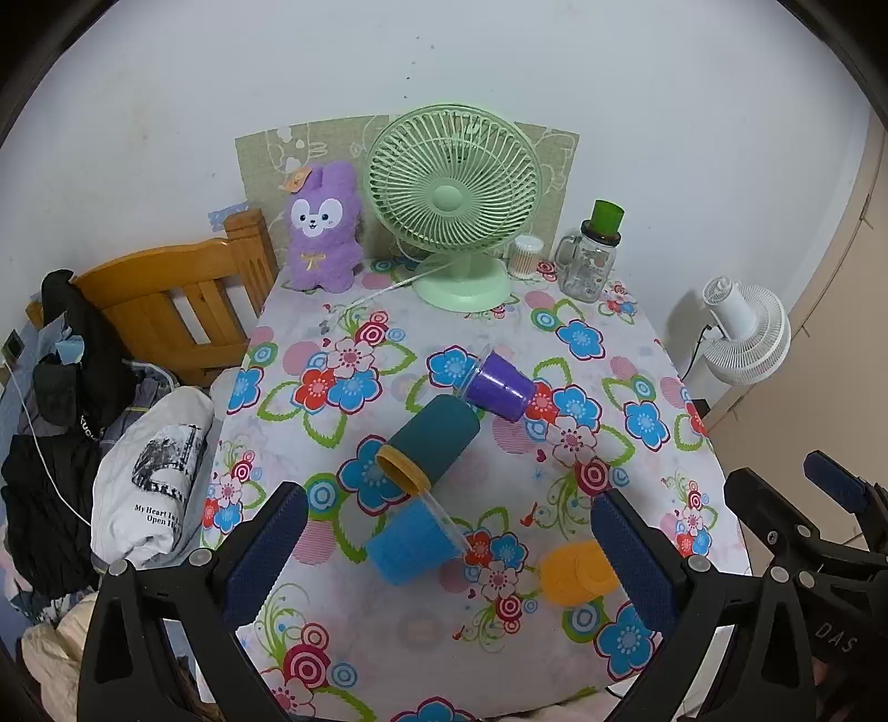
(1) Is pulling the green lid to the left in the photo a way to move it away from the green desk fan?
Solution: no
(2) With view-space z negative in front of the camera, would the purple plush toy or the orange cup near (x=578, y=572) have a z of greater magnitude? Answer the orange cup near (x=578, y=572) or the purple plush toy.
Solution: the purple plush toy
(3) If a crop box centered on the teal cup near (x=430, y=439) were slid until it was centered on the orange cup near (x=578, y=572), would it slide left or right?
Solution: right
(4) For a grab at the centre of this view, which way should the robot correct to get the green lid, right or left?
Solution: right
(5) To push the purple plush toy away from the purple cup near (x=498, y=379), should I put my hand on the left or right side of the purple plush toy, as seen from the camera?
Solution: right
